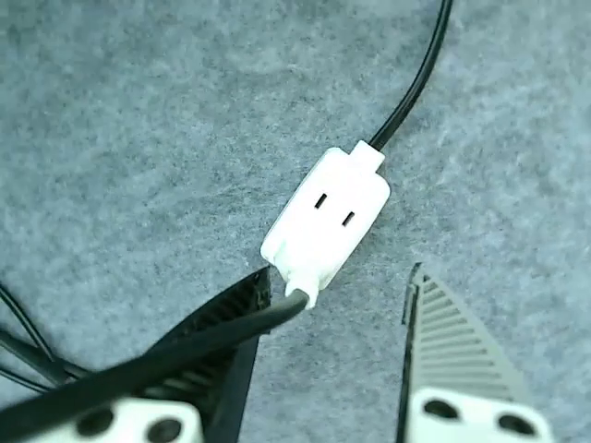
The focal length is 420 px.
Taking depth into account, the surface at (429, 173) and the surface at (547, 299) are 8 cm apart.
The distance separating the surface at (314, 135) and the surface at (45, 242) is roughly 12 cm.
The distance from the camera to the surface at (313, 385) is 20 cm.
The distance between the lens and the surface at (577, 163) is 16 cm.
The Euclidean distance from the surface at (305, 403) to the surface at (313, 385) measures 1 cm.
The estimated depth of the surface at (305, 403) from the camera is 20 cm.
